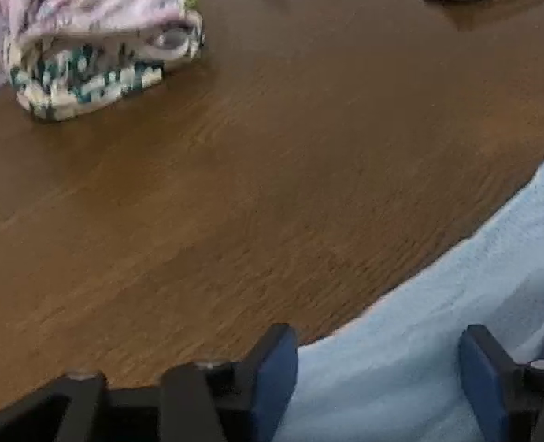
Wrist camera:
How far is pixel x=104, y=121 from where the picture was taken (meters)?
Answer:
Maybe 0.388 m.
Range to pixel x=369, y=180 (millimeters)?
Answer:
About 267 mm.
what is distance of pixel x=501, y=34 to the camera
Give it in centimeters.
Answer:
About 36.9 cm.
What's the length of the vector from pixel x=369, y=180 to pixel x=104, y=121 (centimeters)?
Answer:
20.7 cm or so.
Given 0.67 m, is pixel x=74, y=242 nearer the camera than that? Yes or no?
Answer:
yes
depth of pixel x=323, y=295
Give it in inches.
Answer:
Around 8.6 in.
